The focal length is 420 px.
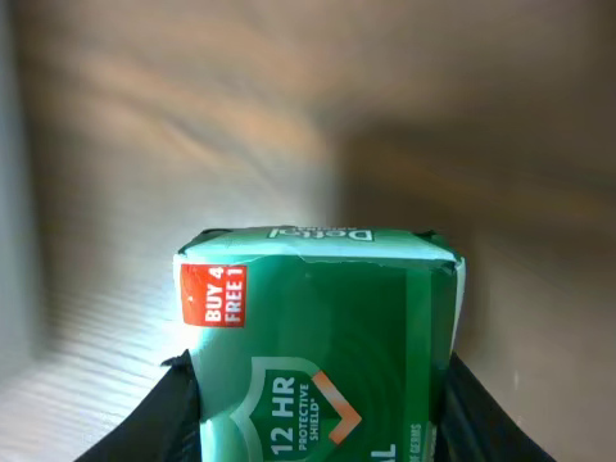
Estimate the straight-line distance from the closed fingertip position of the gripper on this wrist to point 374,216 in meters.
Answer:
0.067

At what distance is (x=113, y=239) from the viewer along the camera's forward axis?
0.544 feet

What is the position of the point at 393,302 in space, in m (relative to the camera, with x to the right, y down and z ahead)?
(0.015, 0.012, 0.071)

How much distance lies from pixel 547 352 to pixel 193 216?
0.135m

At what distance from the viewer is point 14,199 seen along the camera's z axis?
17.1 cm

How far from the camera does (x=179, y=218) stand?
16.0 cm

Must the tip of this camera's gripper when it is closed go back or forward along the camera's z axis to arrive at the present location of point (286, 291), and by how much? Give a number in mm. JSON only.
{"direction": "back", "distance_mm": 23}

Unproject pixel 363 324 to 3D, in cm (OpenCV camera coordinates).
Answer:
(1.0, 1.6, 7.1)

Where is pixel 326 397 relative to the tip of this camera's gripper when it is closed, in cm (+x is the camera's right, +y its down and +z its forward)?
(0.0, -0.6, -2.3)

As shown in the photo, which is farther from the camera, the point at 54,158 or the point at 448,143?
the point at 54,158

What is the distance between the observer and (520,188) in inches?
5.32

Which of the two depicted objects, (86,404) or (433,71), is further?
(86,404)

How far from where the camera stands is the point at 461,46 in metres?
0.133

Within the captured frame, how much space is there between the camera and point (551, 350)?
0.458ft

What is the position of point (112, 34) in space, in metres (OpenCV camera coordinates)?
(-0.072, -0.073, 0.155)

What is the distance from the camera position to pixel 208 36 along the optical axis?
0.487 ft

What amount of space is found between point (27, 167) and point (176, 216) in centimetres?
6.6

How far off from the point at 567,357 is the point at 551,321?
0.014 m

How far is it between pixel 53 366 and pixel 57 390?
1.1 centimetres

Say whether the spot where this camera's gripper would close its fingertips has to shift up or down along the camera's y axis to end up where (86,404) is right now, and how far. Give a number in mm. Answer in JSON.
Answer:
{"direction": "down", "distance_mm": 39}

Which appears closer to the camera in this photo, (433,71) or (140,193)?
(433,71)

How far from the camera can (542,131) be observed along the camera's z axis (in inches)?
5.19

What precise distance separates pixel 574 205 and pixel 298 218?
9.2 cm

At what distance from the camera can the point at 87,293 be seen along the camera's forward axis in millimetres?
171

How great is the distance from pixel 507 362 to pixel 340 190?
0.275 ft
